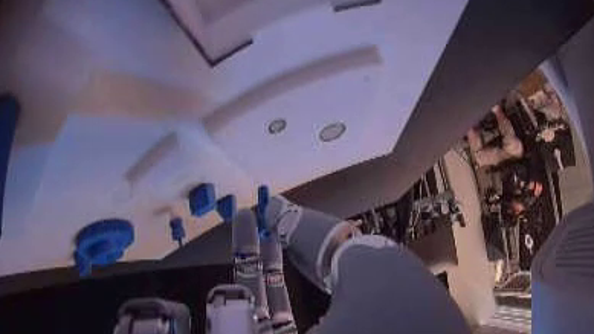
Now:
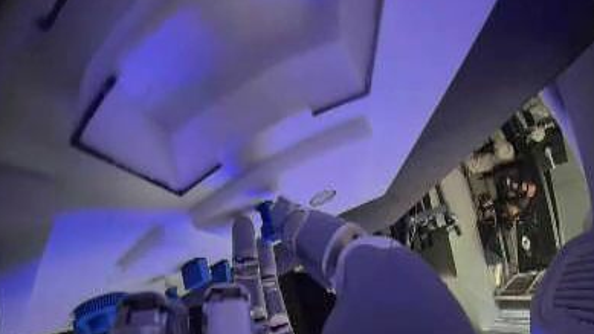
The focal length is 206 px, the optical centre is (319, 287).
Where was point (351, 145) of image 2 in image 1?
[363, 76]
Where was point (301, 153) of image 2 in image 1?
[318, 70]
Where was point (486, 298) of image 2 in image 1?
[485, 294]
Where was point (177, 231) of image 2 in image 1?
[191, 142]
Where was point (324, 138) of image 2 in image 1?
[339, 59]
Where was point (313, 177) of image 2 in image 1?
[326, 104]
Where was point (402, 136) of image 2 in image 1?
[410, 79]
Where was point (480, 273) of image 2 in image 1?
[481, 268]
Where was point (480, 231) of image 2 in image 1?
[484, 224]
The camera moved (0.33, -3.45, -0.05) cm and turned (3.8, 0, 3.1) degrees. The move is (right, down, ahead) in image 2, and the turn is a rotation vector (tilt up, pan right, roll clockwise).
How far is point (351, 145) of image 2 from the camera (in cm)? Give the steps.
Match in image 1: (363, 76)
Lens distortion: too large to triangulate
Estimated depth ≈ 11.0 cm
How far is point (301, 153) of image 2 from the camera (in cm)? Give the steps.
Match in image 1: (318, 70)
Lens distortion: too large to triangulate
Estimated depth ≈ 9.5 cm
